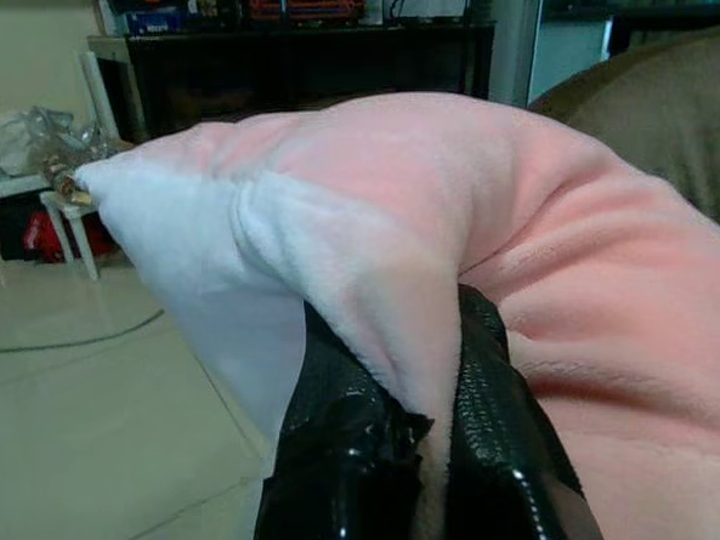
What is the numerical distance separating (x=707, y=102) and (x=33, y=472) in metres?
1.19

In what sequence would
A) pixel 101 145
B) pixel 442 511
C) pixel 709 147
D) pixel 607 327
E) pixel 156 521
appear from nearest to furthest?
pixel 442 511
pixel 607 327
pixel 709 147
pixel 156 521
pixel 101 145

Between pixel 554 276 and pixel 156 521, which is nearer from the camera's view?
pixel 554 276

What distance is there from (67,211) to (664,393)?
1.63 meters

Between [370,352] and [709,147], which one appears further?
[709,147]

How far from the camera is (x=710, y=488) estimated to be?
0.08m

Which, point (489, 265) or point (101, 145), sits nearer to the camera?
point (489, 265)

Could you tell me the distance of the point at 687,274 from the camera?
104 mm

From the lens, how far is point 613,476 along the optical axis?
3.10 inches

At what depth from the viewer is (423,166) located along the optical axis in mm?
82

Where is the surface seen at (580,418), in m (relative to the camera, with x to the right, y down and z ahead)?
(0.040, 0.027, 0.090)

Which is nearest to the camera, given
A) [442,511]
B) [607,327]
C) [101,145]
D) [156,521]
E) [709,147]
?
[442,511]

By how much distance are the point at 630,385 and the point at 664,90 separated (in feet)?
1.93

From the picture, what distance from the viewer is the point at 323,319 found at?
67 mm

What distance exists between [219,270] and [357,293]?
0.188ft

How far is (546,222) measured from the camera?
4.38 inches

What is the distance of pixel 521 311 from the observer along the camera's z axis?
10.5 centimetres

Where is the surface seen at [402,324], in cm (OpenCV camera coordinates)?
(0.5, 0.7, 6.1)

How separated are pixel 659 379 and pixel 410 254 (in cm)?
5.4

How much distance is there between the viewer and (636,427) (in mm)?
84

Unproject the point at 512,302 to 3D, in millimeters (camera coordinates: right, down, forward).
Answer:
(33, 7, 107)

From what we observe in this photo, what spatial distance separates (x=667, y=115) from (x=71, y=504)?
42.06 inches

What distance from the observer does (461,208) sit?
0.08m
